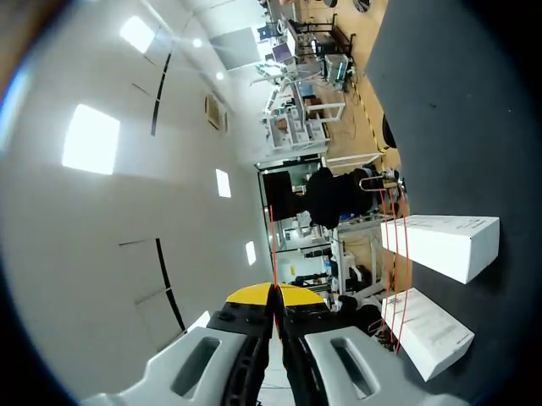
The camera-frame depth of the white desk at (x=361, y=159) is 240.1 cm.
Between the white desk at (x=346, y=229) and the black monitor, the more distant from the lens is the black monitor.
